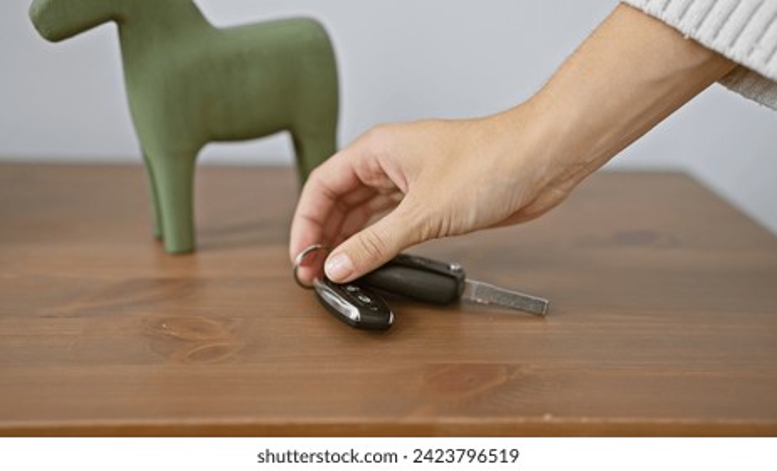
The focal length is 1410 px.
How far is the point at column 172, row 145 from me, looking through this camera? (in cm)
83
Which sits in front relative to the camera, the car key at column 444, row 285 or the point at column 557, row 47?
car key at column 444, row 285
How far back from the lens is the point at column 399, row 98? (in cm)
106
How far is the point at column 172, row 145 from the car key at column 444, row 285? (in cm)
19
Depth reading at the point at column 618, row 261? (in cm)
86
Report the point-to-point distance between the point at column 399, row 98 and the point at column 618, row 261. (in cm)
27
